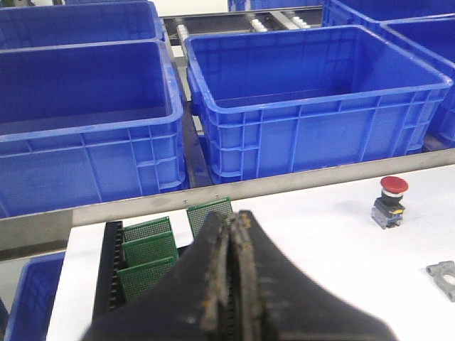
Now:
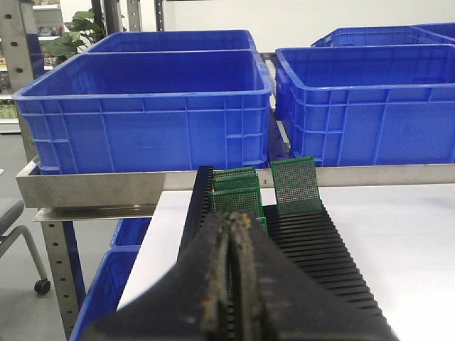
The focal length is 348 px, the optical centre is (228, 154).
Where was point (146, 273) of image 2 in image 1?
out of view
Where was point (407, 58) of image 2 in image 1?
[318, 41]
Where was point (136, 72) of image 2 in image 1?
[21, 73]
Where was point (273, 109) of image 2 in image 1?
[188, 105]
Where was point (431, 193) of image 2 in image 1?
[342, 197]
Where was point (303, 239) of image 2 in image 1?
hidden
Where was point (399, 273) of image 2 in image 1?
hidden
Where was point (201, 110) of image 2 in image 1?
[103, 143]
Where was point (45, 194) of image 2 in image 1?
out of view
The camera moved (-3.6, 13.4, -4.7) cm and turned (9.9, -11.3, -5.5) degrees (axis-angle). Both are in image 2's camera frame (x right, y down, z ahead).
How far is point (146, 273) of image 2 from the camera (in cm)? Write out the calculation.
Match in image 1: out of view, so can't triangulate
Depth by eye ≈ 42.4 cm
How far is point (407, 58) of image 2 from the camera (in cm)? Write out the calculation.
Match in image 1: (318, 41)
Lens distortion: small
Corrected for the turn = (318, 41) rotated by (-9.9, 11.3, 5.5) degrees = (399, 111)
Shift in y = 111 - 58 = 53 px
Pixels from centre = 111 - 154 = -43 px
Depth = (focal length × move down - pixels from centre × move ahead) / shift = (348 × 13.4 - (-43) × (-4.7)) / 53 = (4663.2 - 202.1) / 53 = 4461.1 / 53 = 84.2 cm
